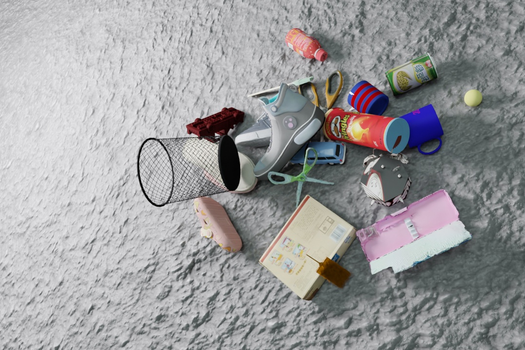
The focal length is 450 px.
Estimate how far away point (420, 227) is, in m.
0.96
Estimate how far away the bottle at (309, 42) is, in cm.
128.5
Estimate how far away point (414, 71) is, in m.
1.09
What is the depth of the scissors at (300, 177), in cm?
112.9
